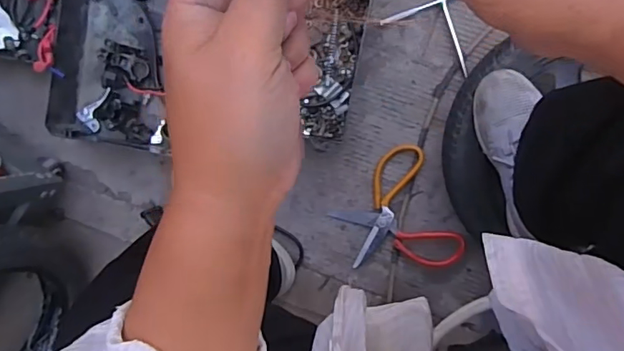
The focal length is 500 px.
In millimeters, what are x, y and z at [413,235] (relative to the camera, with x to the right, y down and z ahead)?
(153, 90, 756)

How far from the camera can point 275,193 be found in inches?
9.05

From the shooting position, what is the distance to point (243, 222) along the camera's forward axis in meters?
0.218

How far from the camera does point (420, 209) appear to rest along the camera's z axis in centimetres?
75.9

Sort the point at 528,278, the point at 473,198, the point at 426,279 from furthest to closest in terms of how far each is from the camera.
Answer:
the point at 426,279, the point at 473,198, the point at 528,278

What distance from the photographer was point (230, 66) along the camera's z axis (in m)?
0.192

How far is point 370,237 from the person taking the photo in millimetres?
763

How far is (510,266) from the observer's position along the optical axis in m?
0.398

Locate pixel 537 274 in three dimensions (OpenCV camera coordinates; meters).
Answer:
(0.167, 0.073, 0.372)

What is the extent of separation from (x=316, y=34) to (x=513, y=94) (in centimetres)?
28.9

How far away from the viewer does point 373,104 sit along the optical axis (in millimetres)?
751

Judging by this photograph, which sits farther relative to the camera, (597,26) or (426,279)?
(426,279)

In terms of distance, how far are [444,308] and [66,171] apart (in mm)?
628

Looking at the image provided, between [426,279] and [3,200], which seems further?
[426,279]

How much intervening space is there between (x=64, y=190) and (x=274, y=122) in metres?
0.721

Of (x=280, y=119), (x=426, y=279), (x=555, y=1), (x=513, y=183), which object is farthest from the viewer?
(x=426, y=279)

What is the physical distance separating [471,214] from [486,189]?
0.041 m

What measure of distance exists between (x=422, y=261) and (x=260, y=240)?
0.554 meters

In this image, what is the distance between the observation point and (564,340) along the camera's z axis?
0.309 m

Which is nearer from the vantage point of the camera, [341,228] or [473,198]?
[473,198]

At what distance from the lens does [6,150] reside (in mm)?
719

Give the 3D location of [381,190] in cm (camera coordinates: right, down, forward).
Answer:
(10.4, 2.2, 75.8)

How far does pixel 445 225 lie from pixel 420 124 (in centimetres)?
15.6
